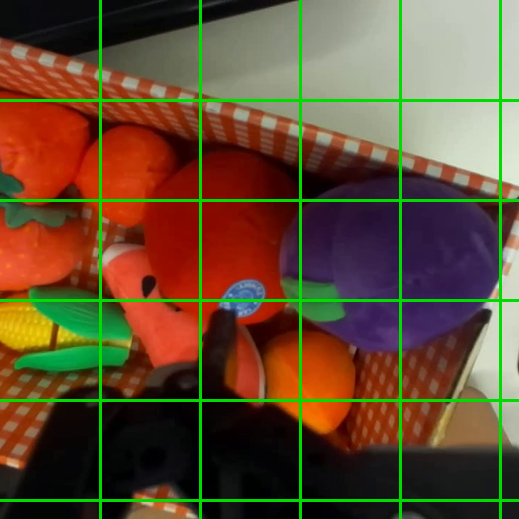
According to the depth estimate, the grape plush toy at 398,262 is 0.178 meters from the camera.
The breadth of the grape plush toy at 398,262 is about 0.081 meters.
